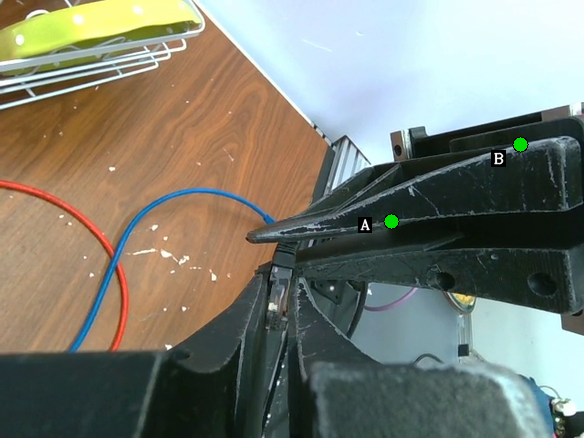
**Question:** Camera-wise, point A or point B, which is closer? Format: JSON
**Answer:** {"estimate": "point B"}

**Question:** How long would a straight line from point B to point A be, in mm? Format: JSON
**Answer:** {"estimate_mm": 50}

